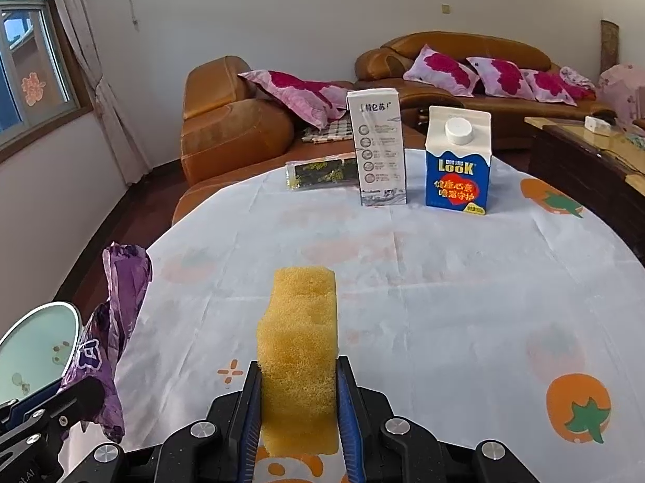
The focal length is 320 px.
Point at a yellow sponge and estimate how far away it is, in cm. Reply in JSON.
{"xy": [300, 341], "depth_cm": 11.7}
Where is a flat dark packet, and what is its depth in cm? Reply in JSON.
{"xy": [323, 171], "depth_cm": 40.1}
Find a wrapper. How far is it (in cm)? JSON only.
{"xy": [112, 341], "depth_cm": 17.9}
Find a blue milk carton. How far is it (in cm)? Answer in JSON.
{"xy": [457, 166], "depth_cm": 29.0}
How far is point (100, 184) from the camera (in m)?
1.909
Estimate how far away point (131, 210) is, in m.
2.230
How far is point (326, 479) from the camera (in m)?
0.147
